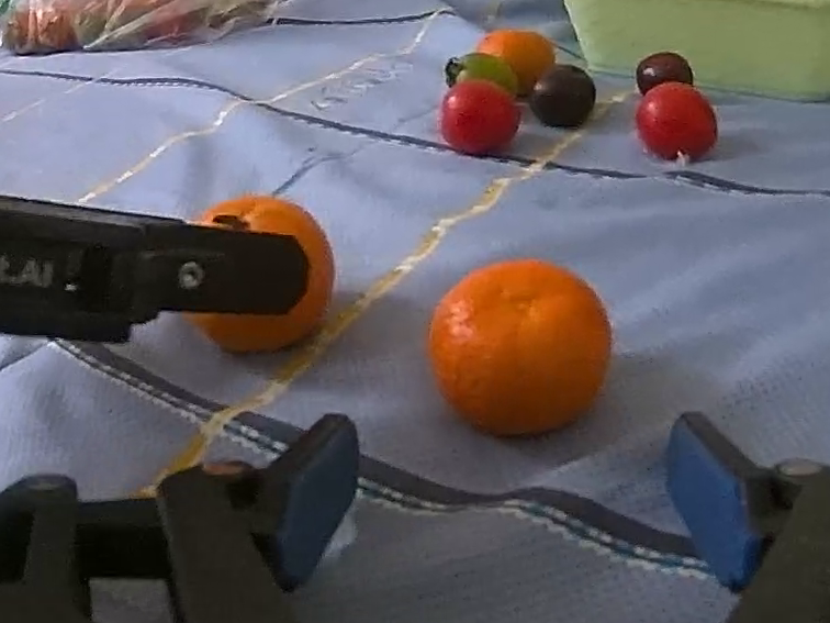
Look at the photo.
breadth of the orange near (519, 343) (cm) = 3.8
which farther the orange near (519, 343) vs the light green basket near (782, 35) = light green basket
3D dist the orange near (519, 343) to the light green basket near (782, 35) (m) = 0.254
